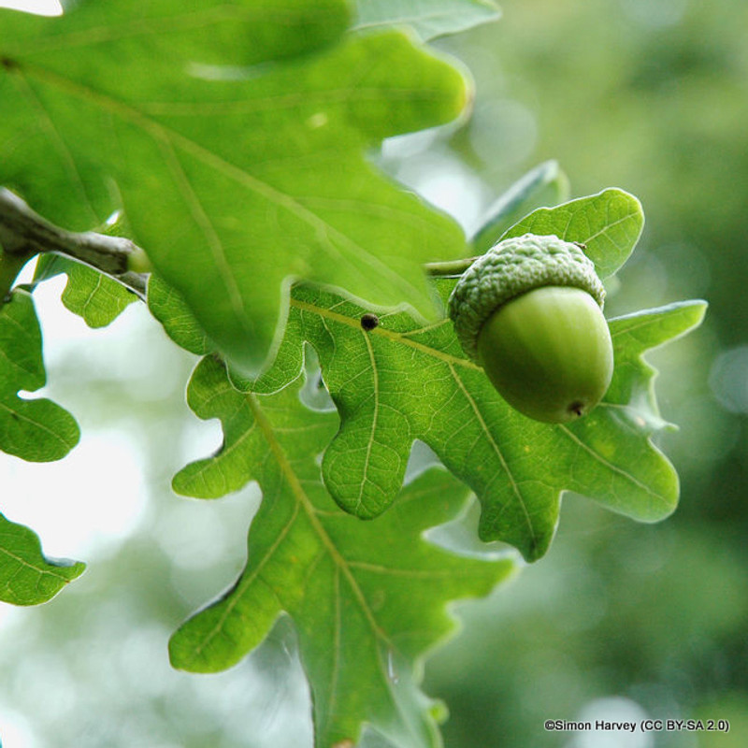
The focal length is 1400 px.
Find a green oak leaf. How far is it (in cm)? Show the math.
Location: (472, 413)
Edges: (233, 380), (655, 406)
Span in the image = √((655 - 233)² + (406 - 380)²) = 423 px
Physical span ≈ 6.0 cm
Depth = focal length × physical span / span in the image = 1400 × 6.0 / 423 = 19.9 cm
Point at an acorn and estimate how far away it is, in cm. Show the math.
Location: (537, 325)
Edges: (501, 241), (578, 417)
Span in the image = √((578 - 501)² + (417 - 241)²) = 192 px
Physical span ≈ 2.3 cm
Depth = focal length × physical span / span in the image = 1400 × 2.3 / 192 = 16.8 cm
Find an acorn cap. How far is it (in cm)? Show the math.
Location: (516, 280)
Edges: (449, 310), (582, 251)
Span in the image = √((582 - 449)² + (310 - 251)²) = 145 px
Physical span ≈ 1.8 cm
Depth = focal length × physical span / span in the image = 1400 × 1.8 / 145 = 17.4 cm
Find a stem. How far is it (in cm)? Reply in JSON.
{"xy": [449, 266], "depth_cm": 17.8}
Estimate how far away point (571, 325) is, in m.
0.17
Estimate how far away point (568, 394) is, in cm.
16.7
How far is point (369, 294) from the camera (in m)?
0.15
